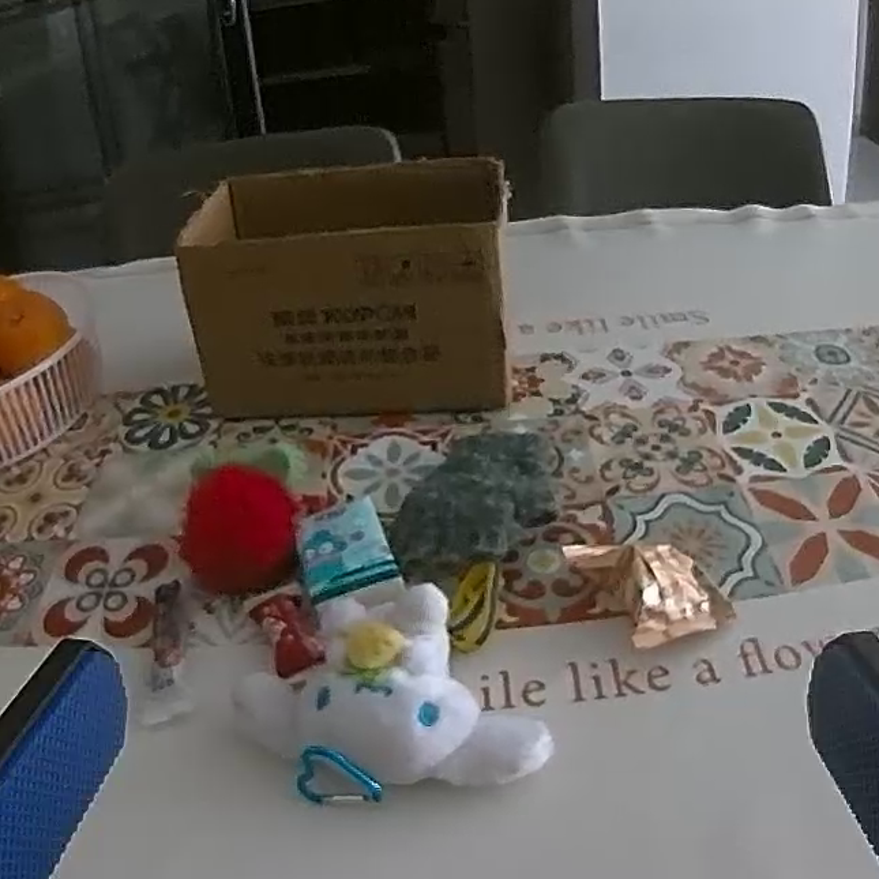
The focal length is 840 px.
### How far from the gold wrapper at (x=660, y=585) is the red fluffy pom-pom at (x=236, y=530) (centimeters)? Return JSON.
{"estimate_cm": 23.8}

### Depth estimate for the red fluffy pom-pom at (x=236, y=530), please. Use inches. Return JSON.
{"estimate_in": 18.4}

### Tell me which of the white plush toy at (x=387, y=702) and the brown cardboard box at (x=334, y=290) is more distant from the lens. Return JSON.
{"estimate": "brown cardboard box"}

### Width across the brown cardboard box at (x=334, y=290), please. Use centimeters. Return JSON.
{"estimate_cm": 22.5}

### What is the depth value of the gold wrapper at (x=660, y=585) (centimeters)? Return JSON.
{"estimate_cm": 43.1}

